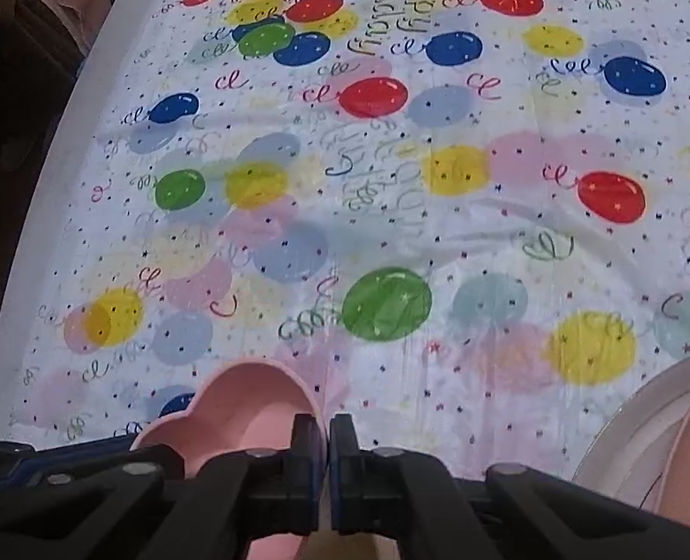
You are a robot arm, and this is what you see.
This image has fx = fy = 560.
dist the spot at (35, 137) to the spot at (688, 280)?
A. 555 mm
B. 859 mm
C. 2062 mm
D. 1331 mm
C.
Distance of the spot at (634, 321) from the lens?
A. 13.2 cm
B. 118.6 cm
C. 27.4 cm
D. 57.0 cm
C.
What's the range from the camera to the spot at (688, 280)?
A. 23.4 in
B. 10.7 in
B.
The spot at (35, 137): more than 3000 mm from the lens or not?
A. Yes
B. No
B.
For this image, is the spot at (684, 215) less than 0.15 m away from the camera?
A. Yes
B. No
B.
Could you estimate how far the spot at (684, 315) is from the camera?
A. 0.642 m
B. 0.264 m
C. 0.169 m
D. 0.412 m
B.
